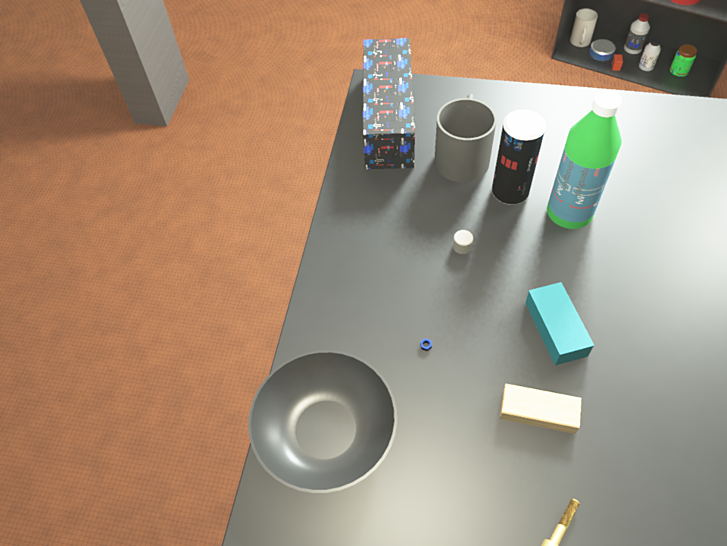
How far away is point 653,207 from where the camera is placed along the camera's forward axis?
91.6 cm

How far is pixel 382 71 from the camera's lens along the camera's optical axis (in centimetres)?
98.9

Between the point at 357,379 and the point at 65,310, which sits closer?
the point at 357,379

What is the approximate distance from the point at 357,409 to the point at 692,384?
0.39m

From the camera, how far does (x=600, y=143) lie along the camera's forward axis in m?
0.78

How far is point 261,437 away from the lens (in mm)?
732

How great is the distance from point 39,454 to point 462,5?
2150 mm

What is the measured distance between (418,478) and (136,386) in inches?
48.61

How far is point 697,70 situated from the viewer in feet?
7.65

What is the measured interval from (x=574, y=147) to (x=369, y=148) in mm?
287

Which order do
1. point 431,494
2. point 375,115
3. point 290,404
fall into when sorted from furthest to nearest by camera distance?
1. point 375,115
2. point 290,404
3. point 431,494

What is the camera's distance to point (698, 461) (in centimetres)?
72.2

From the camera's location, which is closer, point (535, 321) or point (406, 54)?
point (535, 321)

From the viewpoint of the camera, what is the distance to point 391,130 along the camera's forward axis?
921 mm

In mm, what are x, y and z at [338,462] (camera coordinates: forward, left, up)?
(734, 28, -211)

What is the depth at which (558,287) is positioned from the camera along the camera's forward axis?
32.18 inches

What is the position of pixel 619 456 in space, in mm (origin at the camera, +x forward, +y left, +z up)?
(729, -282, -201)
